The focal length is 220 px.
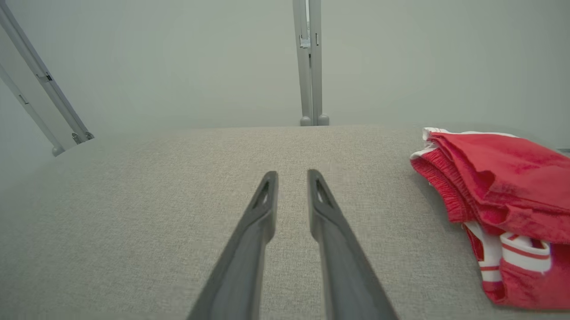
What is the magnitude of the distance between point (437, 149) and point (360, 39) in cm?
50.1

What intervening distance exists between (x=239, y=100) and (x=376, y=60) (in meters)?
0.453

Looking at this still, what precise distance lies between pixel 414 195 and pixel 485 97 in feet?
2.121

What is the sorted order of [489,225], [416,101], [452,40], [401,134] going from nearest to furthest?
[489,225], [401,134], [452,40], [416,101]

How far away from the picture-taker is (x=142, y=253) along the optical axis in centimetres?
23.7

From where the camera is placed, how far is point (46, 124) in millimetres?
765

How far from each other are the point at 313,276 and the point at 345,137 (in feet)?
0.818

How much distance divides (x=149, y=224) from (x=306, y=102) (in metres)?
0.595

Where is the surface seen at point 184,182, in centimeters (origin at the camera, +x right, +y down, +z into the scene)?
(-14.9, 3.4, 32.8)

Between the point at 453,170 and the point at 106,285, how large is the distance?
1.223 feet

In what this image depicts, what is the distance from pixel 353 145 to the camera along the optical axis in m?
0.363

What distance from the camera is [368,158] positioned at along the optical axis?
0.326 metres

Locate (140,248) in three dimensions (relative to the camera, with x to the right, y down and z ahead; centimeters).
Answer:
(-16.2, 10.1, 24.4)

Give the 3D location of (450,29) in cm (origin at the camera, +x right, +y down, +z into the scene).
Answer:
(44.9, -35.1, 56.7)

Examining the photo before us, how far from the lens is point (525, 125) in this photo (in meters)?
0.671

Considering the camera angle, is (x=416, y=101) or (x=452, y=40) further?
(x=416, y=101)

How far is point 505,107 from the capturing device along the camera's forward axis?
0.654 meters

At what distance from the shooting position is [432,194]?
0.847 ft

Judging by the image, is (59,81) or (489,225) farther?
(59,81)

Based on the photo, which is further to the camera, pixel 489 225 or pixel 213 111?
pixel 213 111

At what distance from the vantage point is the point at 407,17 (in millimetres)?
569

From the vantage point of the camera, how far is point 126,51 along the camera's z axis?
70.5 cm

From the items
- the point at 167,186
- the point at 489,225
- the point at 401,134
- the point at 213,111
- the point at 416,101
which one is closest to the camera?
the point at 489,225
